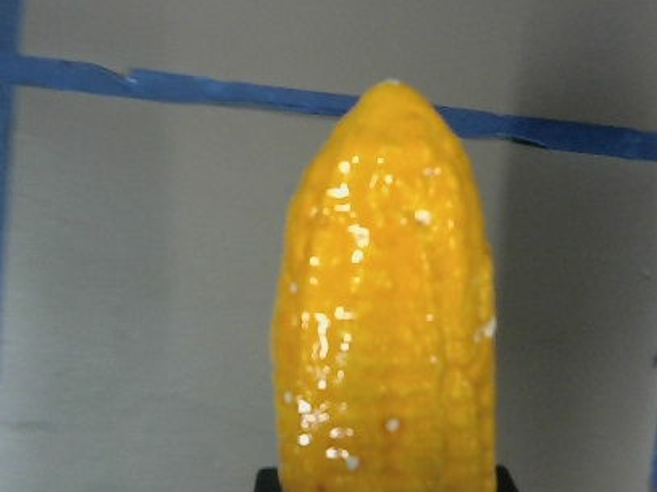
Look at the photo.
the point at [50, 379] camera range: 24.9 centimetres
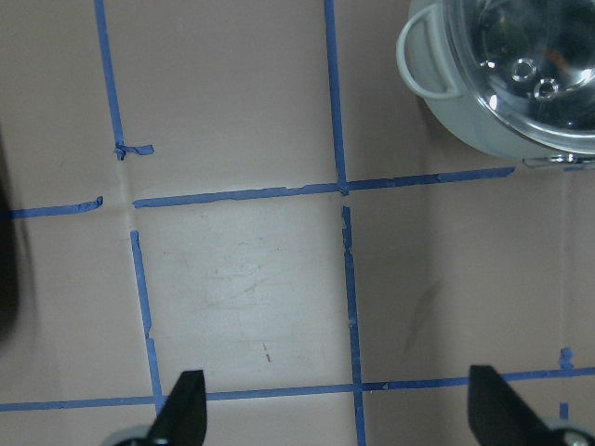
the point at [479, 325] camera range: 48.7 centimetres
